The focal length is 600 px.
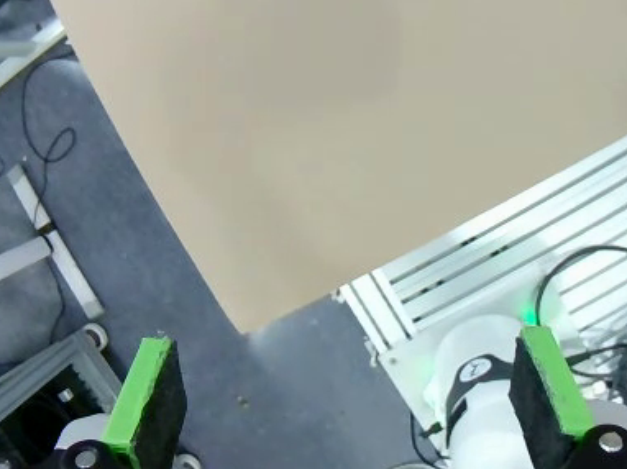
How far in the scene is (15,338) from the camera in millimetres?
1835

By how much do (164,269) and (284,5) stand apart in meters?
1.224

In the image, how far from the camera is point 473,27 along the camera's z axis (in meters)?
0.519

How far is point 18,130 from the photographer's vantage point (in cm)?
164.9

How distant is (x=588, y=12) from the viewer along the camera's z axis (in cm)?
49.3

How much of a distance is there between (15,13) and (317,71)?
1428 millimetres

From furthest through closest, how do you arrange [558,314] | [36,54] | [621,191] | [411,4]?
[36,54], [558,314], [621,191], [411,4]

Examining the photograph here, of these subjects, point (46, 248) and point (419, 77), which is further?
point (46, 248)

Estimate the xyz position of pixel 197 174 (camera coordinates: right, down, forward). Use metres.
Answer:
(-0.120, -0.061, 0.607)

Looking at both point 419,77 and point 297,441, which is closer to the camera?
point 419,77

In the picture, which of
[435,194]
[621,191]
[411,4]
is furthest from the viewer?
[621,191]

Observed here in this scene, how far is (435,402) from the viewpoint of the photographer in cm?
70.7

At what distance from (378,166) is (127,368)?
1.448 metres

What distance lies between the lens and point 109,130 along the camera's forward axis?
1592mm

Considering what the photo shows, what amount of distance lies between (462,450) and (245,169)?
34.7 cm

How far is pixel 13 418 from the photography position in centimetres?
159.2

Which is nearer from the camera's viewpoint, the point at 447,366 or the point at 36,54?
the point at 447,366

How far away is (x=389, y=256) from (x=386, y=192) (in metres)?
0.065

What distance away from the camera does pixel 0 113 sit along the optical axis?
5.412ft

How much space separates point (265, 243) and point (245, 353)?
112.8cm

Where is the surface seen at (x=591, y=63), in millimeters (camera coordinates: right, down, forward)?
(263, -160, 505)

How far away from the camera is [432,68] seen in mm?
536

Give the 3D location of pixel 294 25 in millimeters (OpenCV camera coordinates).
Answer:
(-20, -201, 549)
